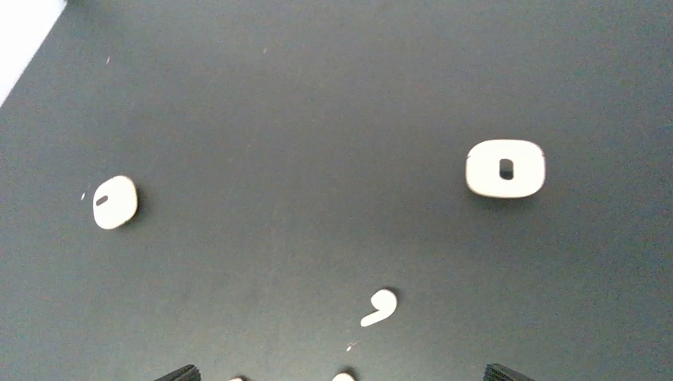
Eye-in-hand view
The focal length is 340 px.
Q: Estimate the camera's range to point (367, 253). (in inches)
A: 11.2 in.
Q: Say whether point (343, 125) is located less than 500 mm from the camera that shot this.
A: Yes.
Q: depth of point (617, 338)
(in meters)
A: 0.217 m.
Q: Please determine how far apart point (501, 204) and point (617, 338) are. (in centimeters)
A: 11.0 cm.
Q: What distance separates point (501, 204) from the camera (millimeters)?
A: 268 mm.
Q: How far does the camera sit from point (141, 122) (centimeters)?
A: 42.7 cm.
